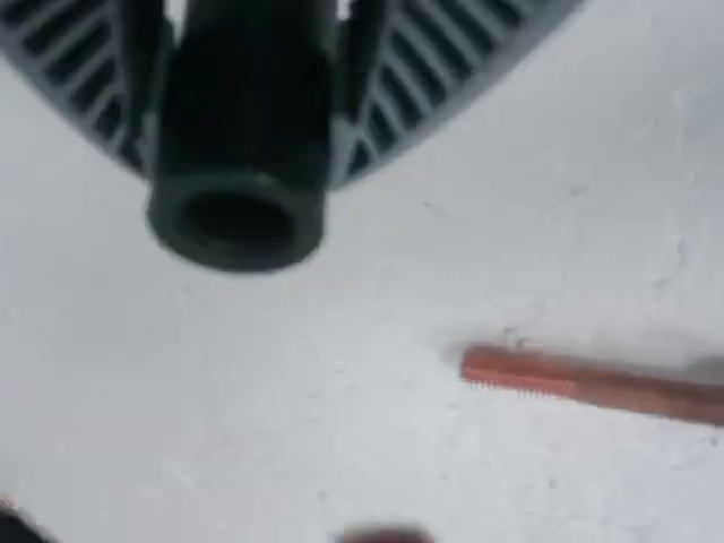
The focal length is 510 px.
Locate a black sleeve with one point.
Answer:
(238, 154)

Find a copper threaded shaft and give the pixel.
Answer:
(588, 384)

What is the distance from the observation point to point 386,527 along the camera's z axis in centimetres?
20.4
